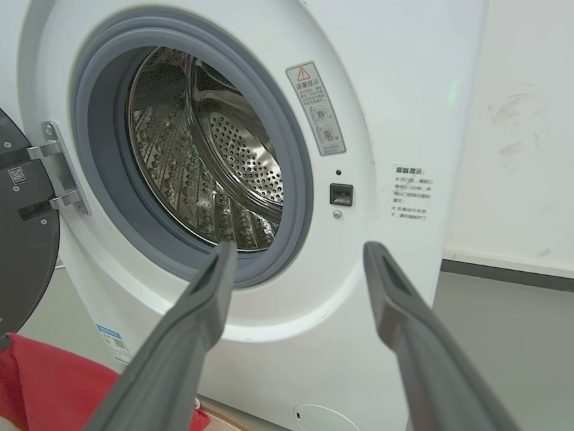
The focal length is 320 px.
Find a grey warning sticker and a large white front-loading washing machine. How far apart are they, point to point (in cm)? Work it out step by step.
Grey warning sticker: pixel (304, 74), depth ~ 27.8 cm
Large white front-loading washing machine: pixel (248, 123), depth ~ 75.2 cm
Difference in the image plane ~ 16.4 cm
Depth difference = 75.2 - 27.8 = 47.4 cm
Distance = sqrt(difference in the image plane**2 + depth difference**2) = sqrt(16.4**2 + 47.4**2) = 50.2 cm
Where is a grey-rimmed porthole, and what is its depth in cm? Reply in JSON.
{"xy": [193, 152], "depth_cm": 79.5}
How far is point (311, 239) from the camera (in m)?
0.36
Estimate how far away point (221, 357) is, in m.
0.52
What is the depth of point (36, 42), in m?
0.37
